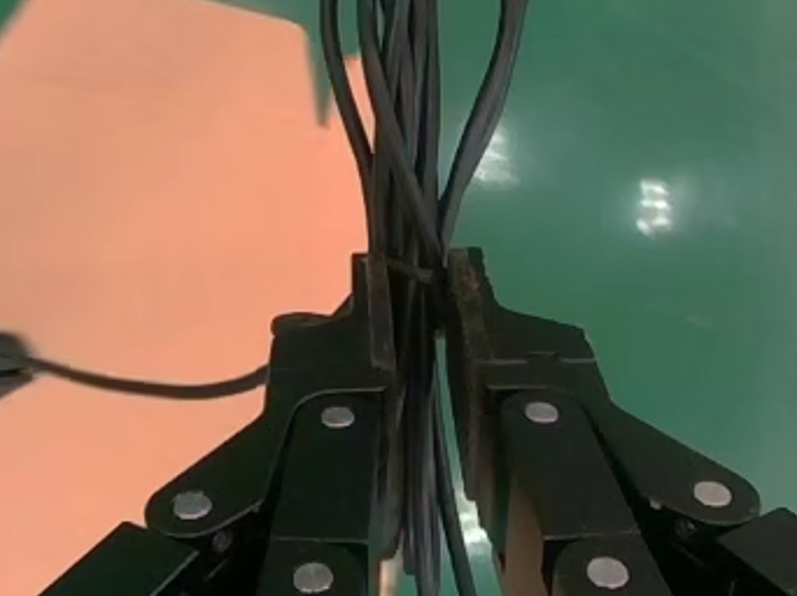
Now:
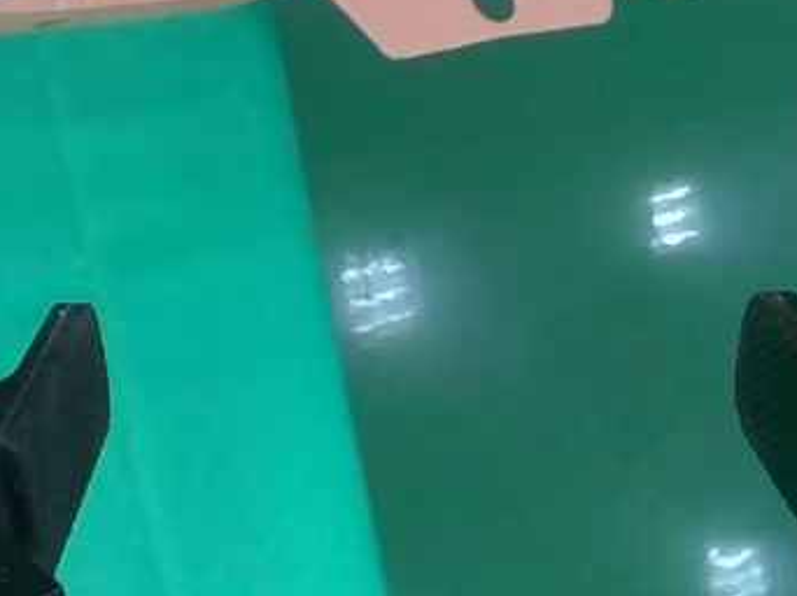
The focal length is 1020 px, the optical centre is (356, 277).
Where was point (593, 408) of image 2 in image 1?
out of view
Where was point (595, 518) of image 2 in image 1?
out of view
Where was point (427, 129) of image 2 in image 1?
out of view
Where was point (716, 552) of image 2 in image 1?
out of view
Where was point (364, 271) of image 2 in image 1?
out of view
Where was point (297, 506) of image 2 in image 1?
out of view
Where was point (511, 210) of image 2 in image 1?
out of view
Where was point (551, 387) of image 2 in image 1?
out of view
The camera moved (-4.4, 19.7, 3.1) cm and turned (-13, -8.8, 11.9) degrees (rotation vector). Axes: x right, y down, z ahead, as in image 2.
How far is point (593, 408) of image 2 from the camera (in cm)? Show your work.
In image 1: out of view, so can't triangulate
Depth by eye ≈ 53.6 cm
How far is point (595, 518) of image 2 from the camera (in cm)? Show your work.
In image 1: out of view, so can't triangulate
Depth by eye ≈ 53.5 cm
